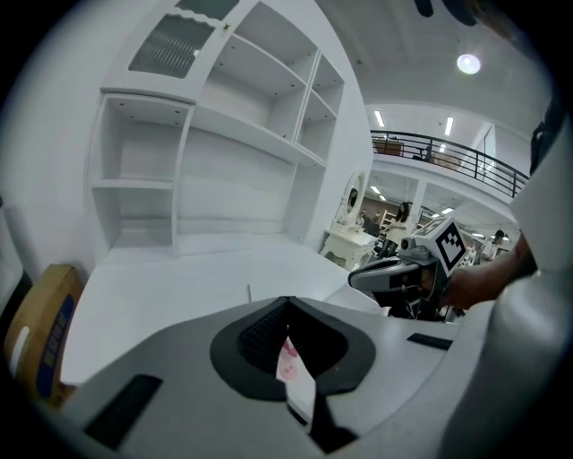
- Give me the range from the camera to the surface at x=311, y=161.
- Maybe 72.0cm.
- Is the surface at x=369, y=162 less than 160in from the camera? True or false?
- true
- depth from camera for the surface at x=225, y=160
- Depth: 60.0cm.
